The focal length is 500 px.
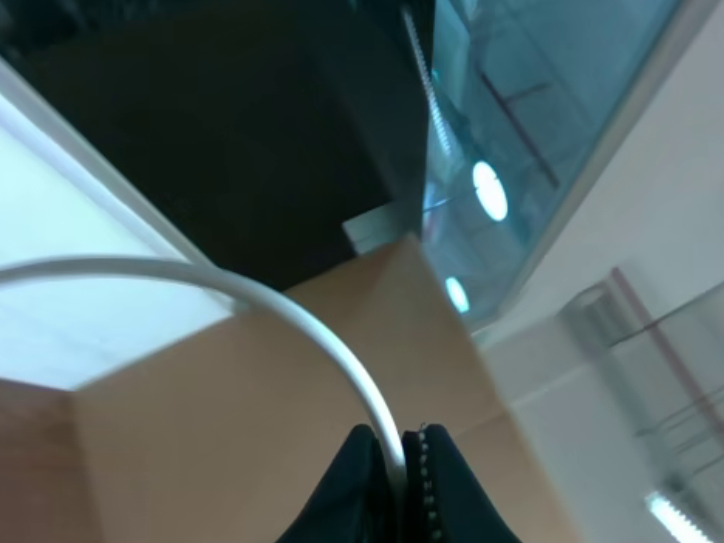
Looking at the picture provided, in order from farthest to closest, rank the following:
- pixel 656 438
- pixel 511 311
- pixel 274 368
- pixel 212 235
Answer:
pixel 656 438 > pixel 511 311 > pixel 274 368 > pixel 212 235

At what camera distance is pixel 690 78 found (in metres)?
0.910

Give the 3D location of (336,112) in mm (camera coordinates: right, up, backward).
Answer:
(-37, 240, -764)

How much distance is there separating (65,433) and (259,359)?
37.2cm

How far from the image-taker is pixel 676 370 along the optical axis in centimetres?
302.7

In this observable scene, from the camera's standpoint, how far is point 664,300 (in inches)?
106.25

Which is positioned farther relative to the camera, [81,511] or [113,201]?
[81,511]

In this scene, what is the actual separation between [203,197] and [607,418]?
327.7 cm

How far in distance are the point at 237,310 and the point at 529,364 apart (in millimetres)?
2848

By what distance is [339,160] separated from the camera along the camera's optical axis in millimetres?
866

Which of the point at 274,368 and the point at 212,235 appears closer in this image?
the point at 212,235

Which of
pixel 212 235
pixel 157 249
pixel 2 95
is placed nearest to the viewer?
pixel 2 95

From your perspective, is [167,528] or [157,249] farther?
[167,528]

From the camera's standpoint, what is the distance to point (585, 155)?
48.77 inches

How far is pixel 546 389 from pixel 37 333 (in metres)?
3.192

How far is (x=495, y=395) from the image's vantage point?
36.94 inches

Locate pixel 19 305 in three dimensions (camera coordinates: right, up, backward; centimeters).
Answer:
(-46.2, -4.6, -71.1)

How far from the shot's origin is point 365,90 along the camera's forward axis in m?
0.753

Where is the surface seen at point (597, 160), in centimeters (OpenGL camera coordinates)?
(57.5, 27.2, -118.3)

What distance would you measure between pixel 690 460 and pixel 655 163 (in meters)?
2.595

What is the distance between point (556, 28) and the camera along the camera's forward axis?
3.702 ft

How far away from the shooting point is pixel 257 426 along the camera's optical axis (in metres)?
0.983

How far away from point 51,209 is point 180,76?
20.6cm
